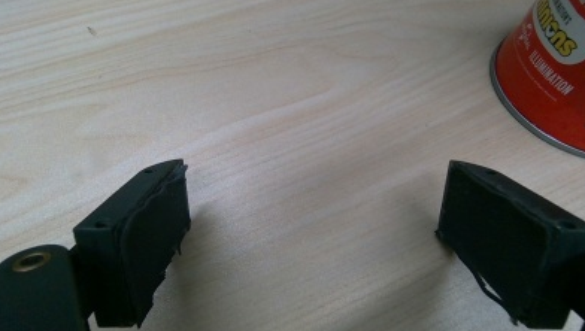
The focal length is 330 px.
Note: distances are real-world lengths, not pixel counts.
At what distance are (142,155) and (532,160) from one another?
0.138 meters

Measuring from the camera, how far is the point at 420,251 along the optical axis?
0.099m

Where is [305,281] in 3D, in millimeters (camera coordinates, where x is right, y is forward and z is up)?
(4, 95, -34)

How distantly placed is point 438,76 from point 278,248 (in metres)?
0.095

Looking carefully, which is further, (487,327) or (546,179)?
(546,179)

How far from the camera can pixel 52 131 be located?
11.8 cm

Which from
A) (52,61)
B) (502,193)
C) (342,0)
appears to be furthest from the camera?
(342,0)

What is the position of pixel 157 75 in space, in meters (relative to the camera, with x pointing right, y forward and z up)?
(-0.055, 0.132, 0.037)

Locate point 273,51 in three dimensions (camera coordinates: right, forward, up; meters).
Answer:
(-0.008, 0.139, 0.049)

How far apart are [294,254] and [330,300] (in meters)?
0.016

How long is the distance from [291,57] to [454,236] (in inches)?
3.67

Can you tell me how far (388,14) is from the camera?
0.151 m

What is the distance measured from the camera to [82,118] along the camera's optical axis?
0.397 feet

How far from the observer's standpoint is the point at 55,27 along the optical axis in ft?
0.475

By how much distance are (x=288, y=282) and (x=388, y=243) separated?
3.3 centimetres

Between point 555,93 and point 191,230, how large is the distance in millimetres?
127

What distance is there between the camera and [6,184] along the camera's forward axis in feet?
0.355

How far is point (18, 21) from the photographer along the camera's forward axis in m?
0.146

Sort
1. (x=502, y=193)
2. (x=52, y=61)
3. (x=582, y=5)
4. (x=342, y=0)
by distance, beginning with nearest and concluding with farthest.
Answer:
1. (x=502, y=193)
2. (x=582, y=5)
3. (x=52, y=61)
4. (x=342, y=0)

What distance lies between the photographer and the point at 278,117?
0.401 feet

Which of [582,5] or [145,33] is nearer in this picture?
[582,5]

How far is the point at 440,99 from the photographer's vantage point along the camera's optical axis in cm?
12.7

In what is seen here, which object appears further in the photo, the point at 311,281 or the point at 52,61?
the point at 52,61
